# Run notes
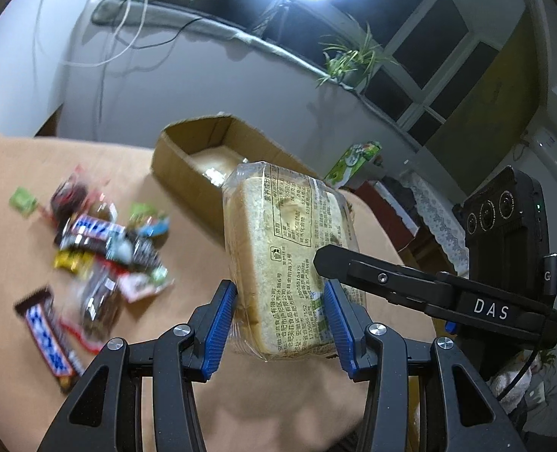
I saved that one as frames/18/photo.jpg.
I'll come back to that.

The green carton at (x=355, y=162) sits 0.936 meters from the camera.
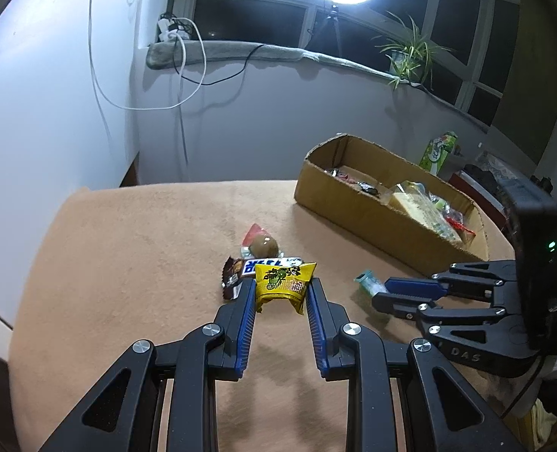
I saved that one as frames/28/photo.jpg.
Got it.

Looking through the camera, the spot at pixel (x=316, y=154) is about 0.294 meters away.
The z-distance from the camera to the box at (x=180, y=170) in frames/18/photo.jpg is 0.235 meters.
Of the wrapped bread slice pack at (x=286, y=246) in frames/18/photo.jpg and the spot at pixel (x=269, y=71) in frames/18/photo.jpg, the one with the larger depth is the spot at pixel (x=269, y=71) in frames/18/photo.jpg.
